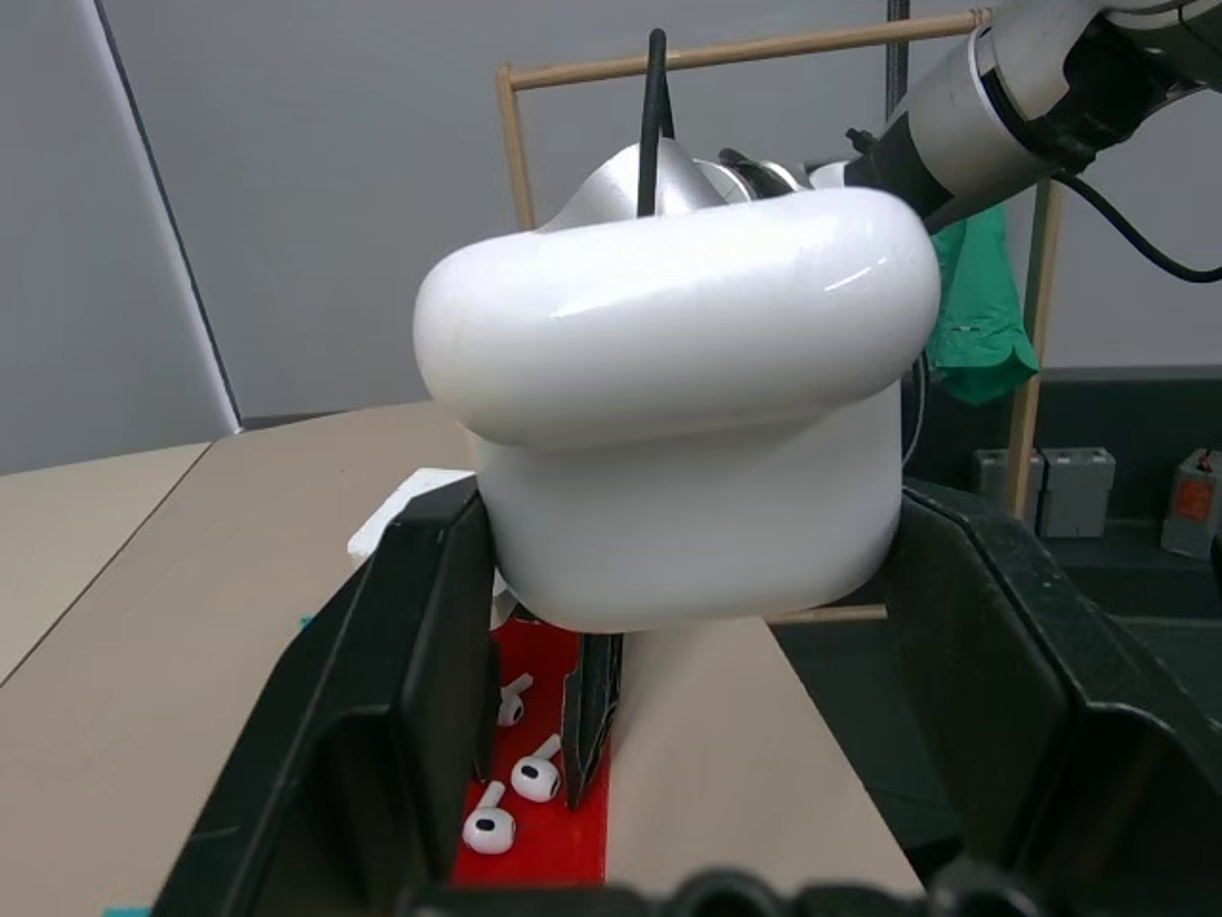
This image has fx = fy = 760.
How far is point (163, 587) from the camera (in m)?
0.45
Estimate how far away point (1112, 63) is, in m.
0.26
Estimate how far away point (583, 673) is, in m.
0.29
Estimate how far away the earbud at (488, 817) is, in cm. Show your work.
Physical size: about 2.3 cm
Edges: (488, 784), (488, 853)
Apparent size = 853 - 784 = 69 px
Distance = focal length * physical size / apparent size = 760 * 2.3 / 69 = 25.3 cm
